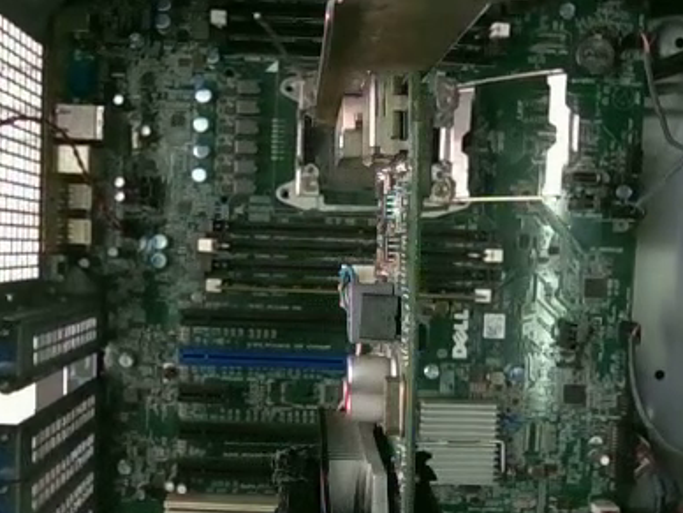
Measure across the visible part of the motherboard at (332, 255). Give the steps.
Physical size ≈ 30.4 cm
Endpoints: (60, 250), (632, 262)
Size in the image = √((632 − 60)² + (262 − 250)²) = 572 px
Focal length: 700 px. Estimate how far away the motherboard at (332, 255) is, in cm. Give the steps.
Distance = focal length × physical size / size in the image = 700 × 30.4 / 572 = 37.2 cm
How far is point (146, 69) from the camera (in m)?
0.368
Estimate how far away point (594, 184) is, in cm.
36.4
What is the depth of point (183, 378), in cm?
37.5
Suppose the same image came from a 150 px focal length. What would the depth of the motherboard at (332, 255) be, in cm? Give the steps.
Distance = focal length × physical size / size in the image = 150 × 30.4 / 572 = 8.0 cm
